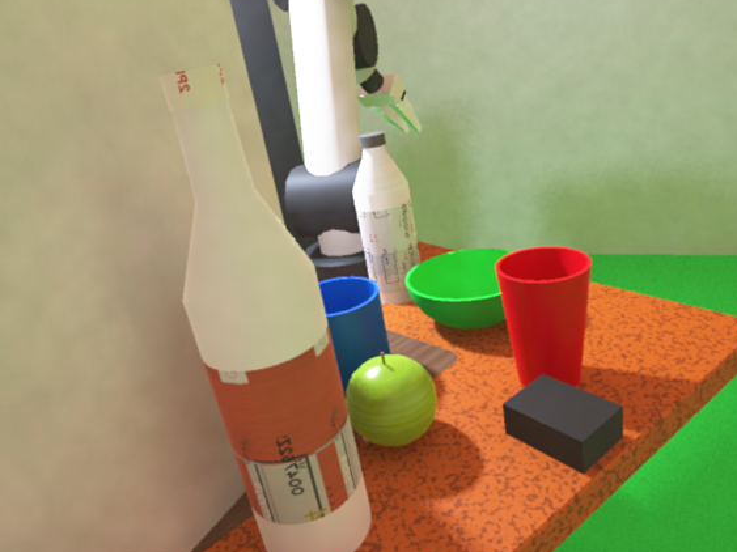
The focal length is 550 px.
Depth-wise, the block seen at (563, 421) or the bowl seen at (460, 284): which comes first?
block
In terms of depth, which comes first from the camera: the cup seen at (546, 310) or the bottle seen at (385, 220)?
cup
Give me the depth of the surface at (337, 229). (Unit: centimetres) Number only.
76.3
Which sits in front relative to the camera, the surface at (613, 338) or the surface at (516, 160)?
surface at (613, 338)
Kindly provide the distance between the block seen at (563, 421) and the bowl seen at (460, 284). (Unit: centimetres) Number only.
28.4
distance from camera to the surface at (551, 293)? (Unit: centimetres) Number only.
42.5
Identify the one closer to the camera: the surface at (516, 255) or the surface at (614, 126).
surface at (516, 255)
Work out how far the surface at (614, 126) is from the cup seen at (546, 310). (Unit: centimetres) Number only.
219.8
